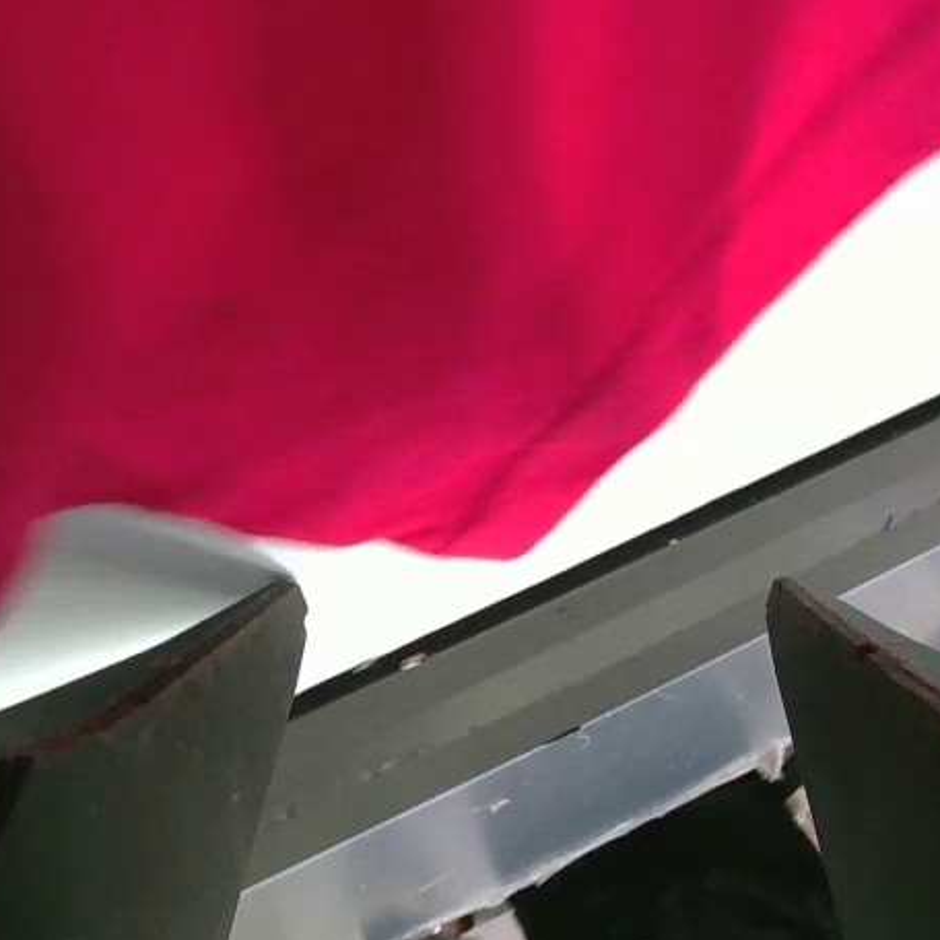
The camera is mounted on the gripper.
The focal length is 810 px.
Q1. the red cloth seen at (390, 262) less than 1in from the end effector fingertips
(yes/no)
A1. no

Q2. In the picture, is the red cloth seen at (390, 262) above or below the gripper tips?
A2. above

